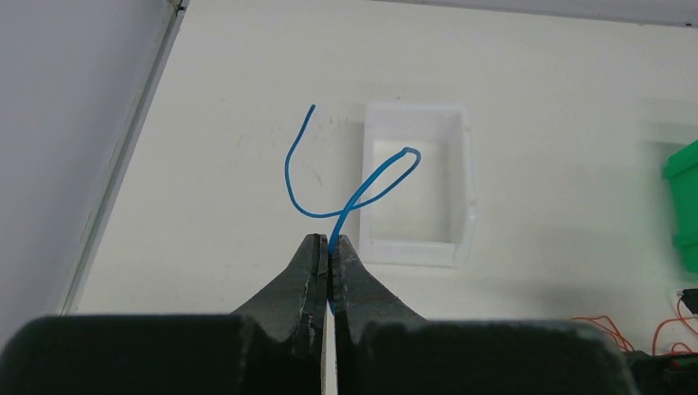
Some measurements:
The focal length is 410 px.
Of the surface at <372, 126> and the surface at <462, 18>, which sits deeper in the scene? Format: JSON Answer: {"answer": "surface at <462, 18>"}
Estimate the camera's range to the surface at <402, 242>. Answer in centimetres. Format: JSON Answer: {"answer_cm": 45.2}
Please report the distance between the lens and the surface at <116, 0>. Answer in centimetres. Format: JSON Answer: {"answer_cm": 54.9}
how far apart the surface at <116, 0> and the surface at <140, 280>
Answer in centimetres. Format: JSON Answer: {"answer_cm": 38.9}
